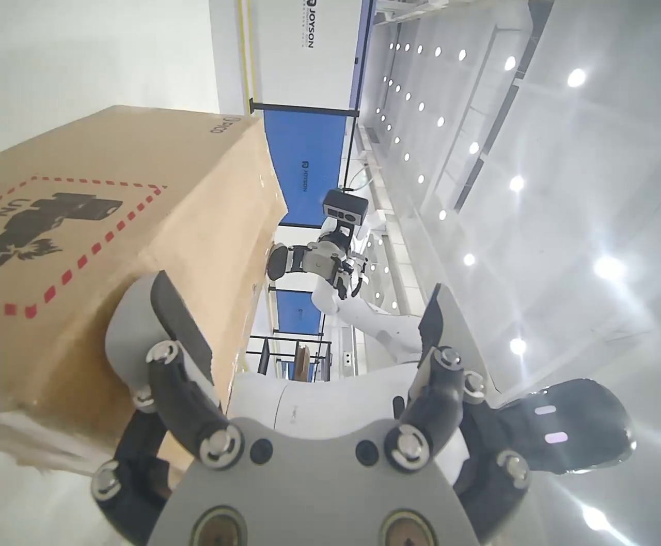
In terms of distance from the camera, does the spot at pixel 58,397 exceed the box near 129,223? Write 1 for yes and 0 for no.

0

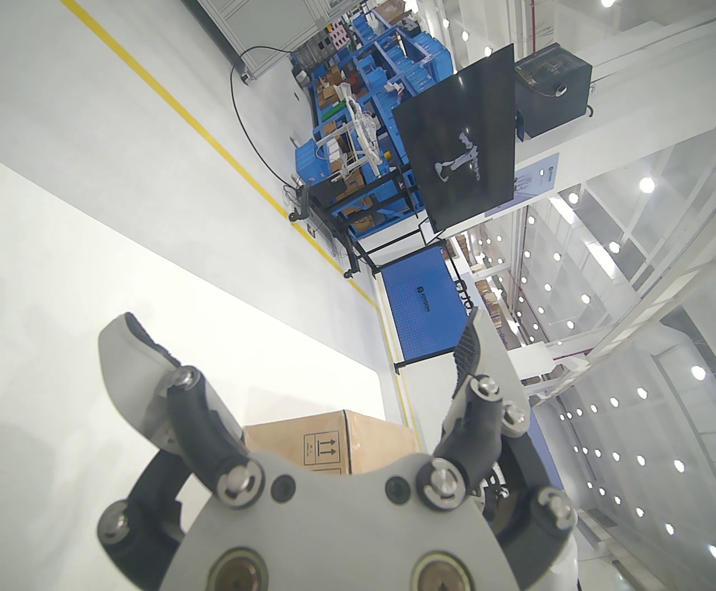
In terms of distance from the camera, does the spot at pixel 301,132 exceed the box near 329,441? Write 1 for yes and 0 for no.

1

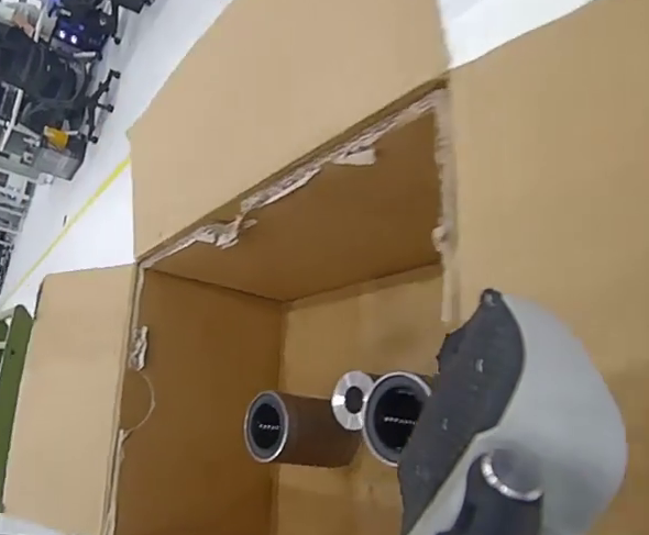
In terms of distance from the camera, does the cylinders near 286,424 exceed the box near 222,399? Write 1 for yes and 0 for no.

0

